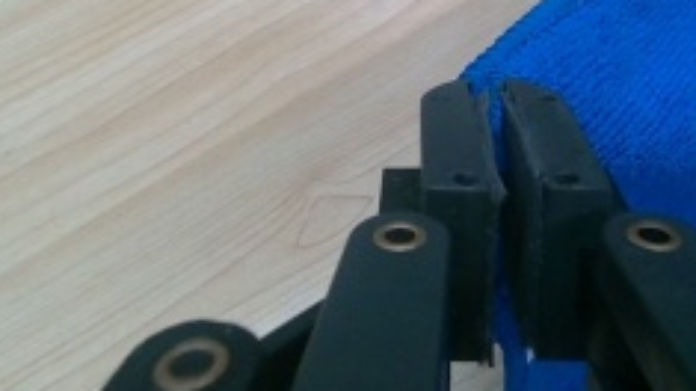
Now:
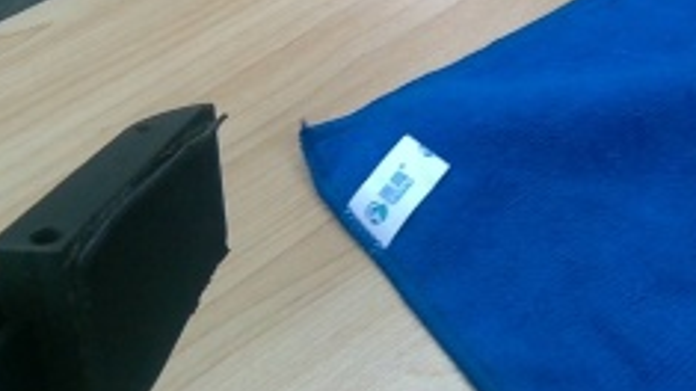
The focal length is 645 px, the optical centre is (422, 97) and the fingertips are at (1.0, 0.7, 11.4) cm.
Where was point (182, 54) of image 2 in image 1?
[95, 70]
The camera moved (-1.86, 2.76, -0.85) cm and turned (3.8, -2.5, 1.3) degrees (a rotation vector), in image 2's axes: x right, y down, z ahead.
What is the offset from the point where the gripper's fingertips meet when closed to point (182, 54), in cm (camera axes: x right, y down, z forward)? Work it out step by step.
Match in image 1: (95, 70)
Lens distortion: small
Without the rotation = (95, 70) rotated by (-3.8, 2.5, -1.3) degrees = (130, 120)
Parallax in y = 120 - 54 = 66 px
Pixels from centre = 120 - 97 = 23 px
Depth = (focal length * move down - pixels from centre * move ahead) / parallax = (645 * 2.76 - 23 * (-0.85)) / 66 = (1780.2 - (-19.55)) / 66 = 1799.75 / 66 = 27.3 cm
Right of the camera = (x - centre x) * depth / focal length = (182 - 422) * 27.3 / 645 = -10.2 cm
Down from the camera = (y - centre y) * depth / focal length = (54 - 97) * 27.3 / 645 = -1.8 cm
Offset = (right, down, depth) - fingertips = (-10.2, -1.8, 27.3) - (1.0, 0.7, 11.4) = (-11.2, -2.5, 15.9) cm
Between the fingers? no
